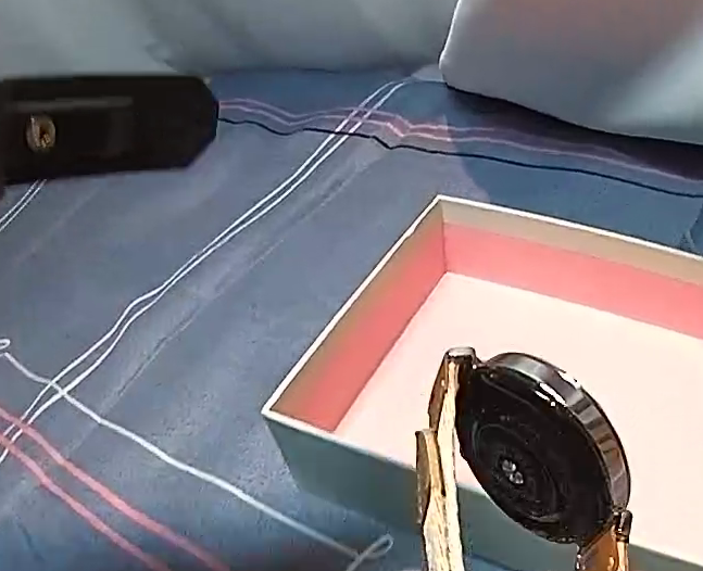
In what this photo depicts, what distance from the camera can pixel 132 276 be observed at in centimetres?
44.3

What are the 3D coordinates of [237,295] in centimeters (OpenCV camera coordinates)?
(-6.8, 0.4, 39.3)

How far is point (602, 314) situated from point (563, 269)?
3.1cm

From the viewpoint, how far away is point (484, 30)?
0.350m

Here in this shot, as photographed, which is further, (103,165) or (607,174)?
(607,174)

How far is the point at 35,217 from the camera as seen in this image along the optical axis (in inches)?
22.55

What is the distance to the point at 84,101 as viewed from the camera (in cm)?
10.2

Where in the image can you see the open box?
(602, 393)

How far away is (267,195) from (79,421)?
0.211 m

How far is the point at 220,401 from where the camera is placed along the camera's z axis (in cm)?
32.5

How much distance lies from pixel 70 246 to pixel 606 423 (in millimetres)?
484

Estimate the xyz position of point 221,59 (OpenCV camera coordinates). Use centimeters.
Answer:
(-14.6, -24.0, 67.1)

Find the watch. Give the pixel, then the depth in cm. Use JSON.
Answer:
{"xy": [526, 458], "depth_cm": 11.9}

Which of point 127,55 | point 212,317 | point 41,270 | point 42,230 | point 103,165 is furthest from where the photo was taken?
point 127,55

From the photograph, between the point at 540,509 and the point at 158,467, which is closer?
the point at 540,509

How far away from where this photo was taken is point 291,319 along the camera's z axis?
1.192 ft

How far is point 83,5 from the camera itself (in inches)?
23.72

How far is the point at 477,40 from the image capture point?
368 mm

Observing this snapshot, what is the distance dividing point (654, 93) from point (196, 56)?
49.9cm
